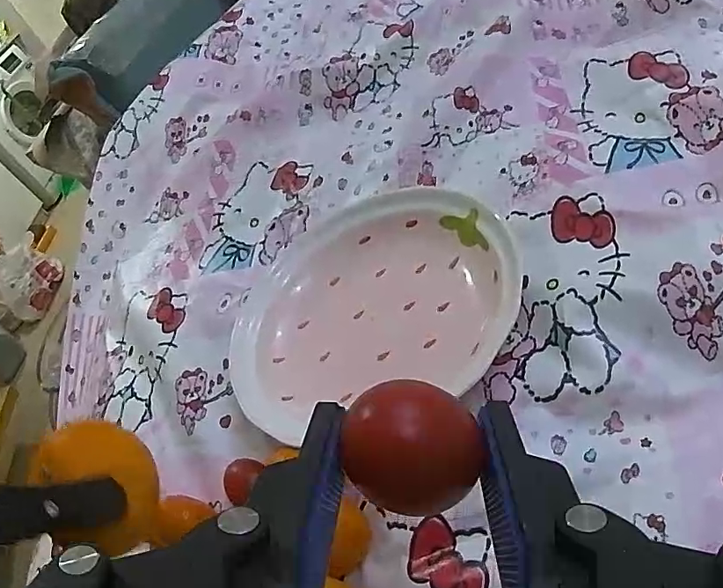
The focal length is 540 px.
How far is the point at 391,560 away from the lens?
25.1 centimetres

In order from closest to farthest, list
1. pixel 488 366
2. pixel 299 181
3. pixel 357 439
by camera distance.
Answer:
pixel 357 439, pixel 488 366, pixel 299 181

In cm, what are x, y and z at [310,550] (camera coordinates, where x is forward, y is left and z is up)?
(7.4, 0.8, -3.8)

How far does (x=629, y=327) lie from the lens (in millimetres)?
254

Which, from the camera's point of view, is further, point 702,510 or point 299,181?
point 299,181

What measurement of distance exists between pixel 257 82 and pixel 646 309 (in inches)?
20.27

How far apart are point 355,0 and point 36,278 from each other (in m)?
1.762

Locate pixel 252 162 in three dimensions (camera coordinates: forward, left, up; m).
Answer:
(0.521, 0.109, 0.129)

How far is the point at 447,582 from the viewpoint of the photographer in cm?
22.7

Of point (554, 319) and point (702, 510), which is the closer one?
point (702, 510)

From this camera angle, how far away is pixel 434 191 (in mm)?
371

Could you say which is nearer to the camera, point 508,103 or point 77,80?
point 508,103

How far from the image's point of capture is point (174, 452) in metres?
0.358

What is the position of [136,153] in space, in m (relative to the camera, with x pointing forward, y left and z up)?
(0.567, 0.258, 0.157)

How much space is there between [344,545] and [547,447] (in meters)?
0.111

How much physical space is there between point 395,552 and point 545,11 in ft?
1.481

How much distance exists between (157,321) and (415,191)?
0.233 metres

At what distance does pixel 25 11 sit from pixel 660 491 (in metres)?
3.309

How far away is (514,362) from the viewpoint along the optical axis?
0.931ft

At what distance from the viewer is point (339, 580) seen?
0.254m

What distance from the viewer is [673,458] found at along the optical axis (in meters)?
0.209

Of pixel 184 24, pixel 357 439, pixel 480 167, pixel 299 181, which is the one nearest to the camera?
pixel 357 439

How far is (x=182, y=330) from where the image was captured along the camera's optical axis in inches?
16.37
